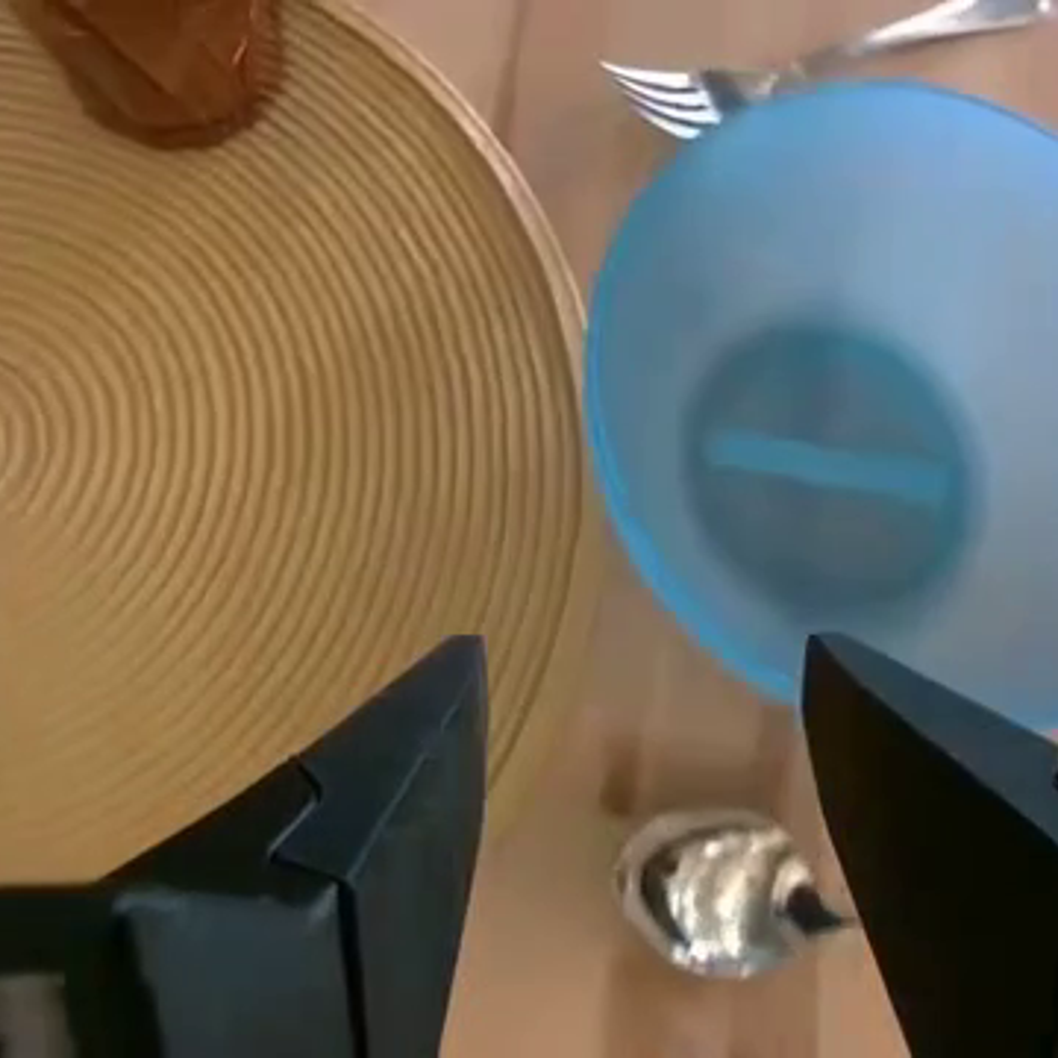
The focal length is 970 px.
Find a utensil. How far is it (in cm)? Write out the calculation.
Pixel: (715, 886)
Edge pixels: (662, 816), (776, 966)
Size in pixels = √((776 - 662)² + (966 - 816)²) = 188 px
Actual size ≈ 4.9 cm
Distance from the camera = focal length × actual size / size in pixels = 970 × 4.9 / 188 = 25.3 cm
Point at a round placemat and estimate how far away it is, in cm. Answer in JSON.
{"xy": [116, 427], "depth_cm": 26.8}
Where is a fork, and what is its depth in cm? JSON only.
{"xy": [683, 101], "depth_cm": 31.8}
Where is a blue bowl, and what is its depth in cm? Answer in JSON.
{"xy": [918, 430], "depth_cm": 30.3}
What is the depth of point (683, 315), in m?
0.28
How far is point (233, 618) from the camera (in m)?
0.26
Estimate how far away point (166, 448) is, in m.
0.27
